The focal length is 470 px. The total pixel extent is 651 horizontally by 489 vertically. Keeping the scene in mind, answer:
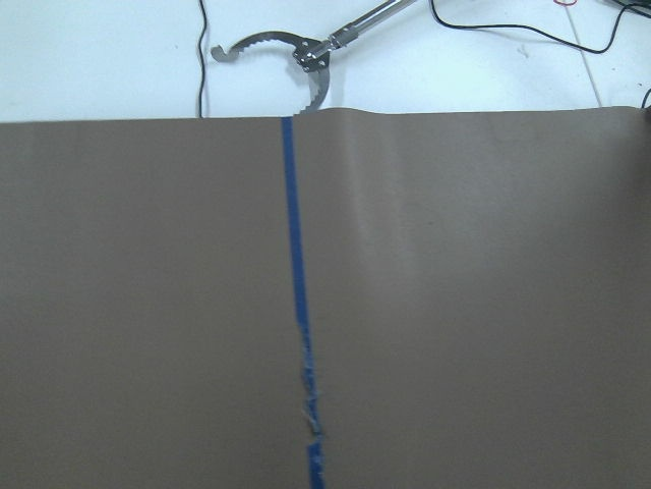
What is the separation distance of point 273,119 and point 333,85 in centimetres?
17.7

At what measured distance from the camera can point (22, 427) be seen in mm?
342

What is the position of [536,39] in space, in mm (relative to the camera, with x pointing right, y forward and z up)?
(285, 639, 281)

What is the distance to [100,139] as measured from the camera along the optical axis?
1.410ft

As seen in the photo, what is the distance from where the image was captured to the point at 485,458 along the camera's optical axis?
35.0cm

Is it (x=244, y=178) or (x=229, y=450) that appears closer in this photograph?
(x=229, y=450)

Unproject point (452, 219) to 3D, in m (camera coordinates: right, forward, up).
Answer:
(0.112, 0.420, 0.025)

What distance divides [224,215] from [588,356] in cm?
32.3

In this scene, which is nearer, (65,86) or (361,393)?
(361,393)

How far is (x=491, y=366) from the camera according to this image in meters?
0.38

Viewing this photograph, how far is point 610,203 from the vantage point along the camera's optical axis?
1.427ft

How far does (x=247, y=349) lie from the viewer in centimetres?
37.0

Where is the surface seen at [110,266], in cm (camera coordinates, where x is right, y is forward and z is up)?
(-17.7, 38.8, -1.6)

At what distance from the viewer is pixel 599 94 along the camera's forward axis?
0.61 m

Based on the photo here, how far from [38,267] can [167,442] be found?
0.582ft

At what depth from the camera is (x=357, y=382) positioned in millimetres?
365

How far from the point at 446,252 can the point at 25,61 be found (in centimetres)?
54.0

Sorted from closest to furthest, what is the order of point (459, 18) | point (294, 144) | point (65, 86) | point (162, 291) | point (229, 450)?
point (229, 450) < point (162, 291) < point (294, 144) < point (65, 86) < point (459, 18)

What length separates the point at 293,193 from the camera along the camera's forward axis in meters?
0.42

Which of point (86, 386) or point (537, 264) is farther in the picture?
point (537, 264)

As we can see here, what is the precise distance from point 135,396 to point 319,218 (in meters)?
0.20

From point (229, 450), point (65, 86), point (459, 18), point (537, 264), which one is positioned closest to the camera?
point (229, 450)

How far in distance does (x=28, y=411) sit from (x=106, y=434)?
2.39 inches
